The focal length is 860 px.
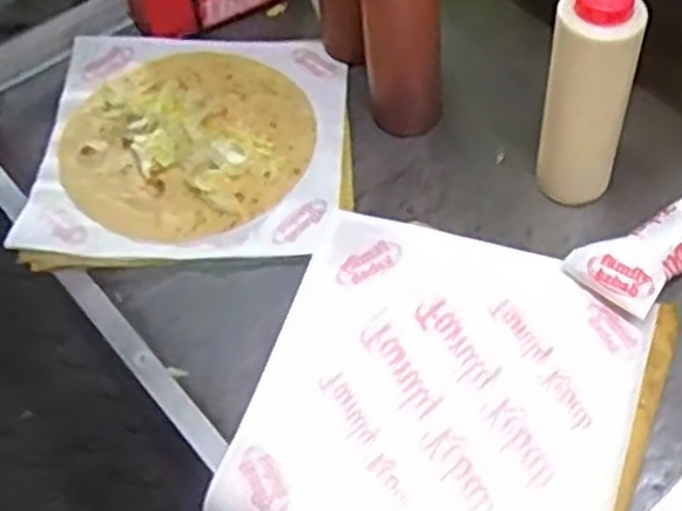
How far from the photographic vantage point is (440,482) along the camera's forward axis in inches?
22.05

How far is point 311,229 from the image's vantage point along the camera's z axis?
702 millimetres

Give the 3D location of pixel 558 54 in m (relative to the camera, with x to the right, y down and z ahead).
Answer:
(0.150, -0.139, 0.585)

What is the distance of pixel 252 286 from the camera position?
674 mm

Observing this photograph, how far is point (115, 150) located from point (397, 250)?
27.4 centimetres

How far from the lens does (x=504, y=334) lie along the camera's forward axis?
0.62m

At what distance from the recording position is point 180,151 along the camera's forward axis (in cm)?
76.3

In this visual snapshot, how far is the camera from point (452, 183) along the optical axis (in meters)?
0.72

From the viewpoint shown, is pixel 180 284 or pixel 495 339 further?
pixel 180 284

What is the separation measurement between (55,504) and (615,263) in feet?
4.98

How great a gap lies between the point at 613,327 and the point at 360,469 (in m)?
0.21

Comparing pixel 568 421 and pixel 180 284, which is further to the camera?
pixel 180 284

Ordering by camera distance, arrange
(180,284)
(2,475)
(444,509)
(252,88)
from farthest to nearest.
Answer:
(2,475) > (252,88) > (180,284) > (444,509)

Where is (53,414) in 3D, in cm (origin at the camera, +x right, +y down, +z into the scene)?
(-61.4, 34.5, 194.9)

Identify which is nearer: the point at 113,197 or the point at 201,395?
the point at 201,395

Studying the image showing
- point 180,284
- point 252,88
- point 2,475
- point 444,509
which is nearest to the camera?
point 444,509

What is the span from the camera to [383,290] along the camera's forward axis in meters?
0.66

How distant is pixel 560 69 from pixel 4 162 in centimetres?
53.1

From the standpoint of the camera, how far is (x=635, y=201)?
69.1cm

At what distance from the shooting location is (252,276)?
683mm

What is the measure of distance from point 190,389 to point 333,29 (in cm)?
36.4

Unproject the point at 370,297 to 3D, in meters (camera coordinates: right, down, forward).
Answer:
(0.023, 0.032, 0.655)

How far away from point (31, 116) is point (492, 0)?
17.93 inches
